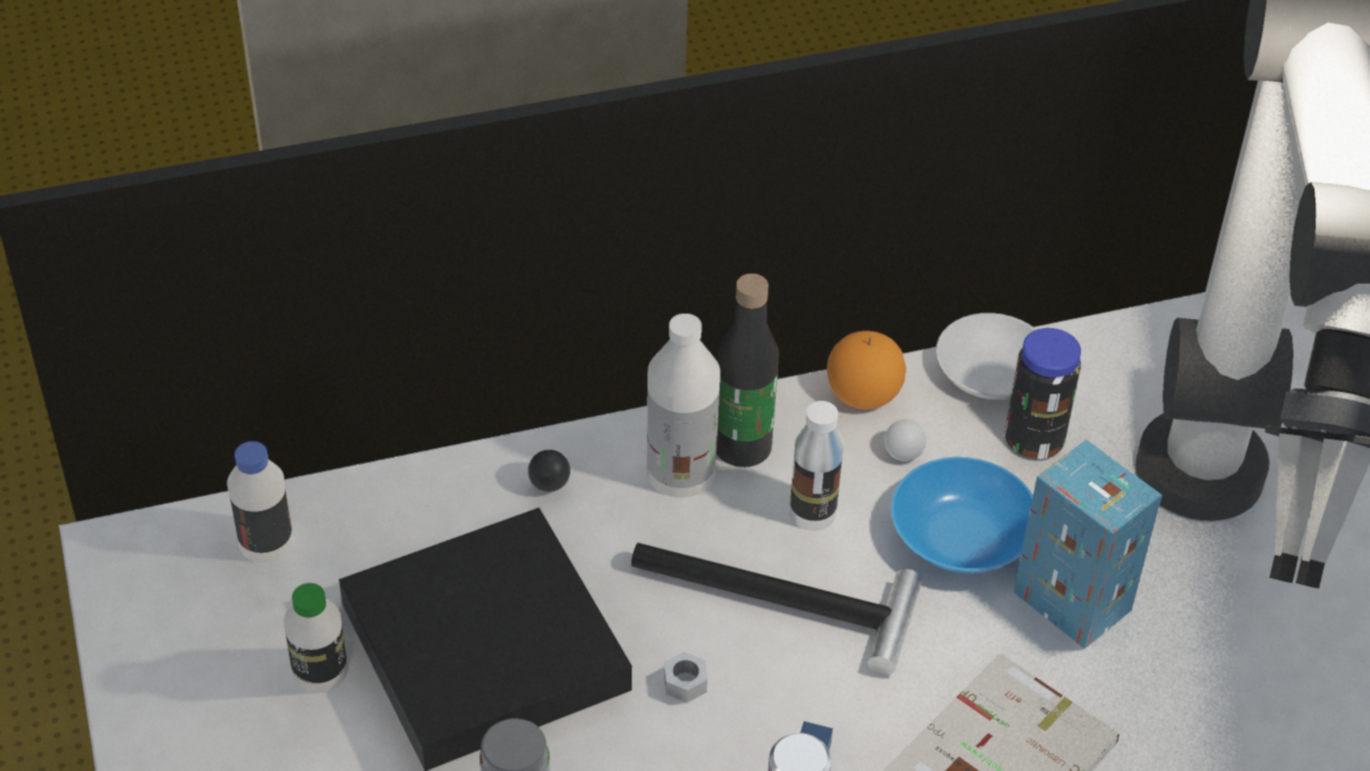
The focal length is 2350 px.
the point at (1202, 259) distance from lens (feet)	10
depth at the nut near (685, 666) (feet)	7
measured depth of the bottle near (816, 469) (feet)	7
